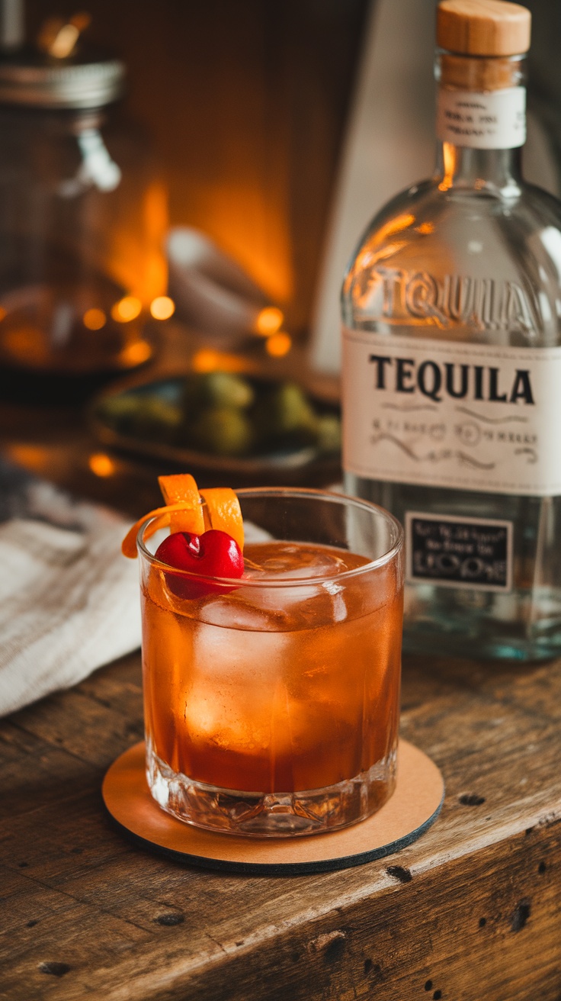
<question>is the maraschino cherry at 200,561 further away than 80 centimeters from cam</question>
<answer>Nope</answer>
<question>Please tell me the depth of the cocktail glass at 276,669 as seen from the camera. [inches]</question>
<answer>Close to 21.9 inches.</answer>
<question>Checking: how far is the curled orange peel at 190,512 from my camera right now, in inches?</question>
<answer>That's 22.8 inches.</answer>
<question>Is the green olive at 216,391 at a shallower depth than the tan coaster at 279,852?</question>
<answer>Nope</answer>
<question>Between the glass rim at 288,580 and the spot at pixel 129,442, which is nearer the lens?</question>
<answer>Pretty sure it's the glass rim at 288,580.</answer>
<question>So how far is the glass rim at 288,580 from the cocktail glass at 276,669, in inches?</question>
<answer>approx 1.1 inches</answer>
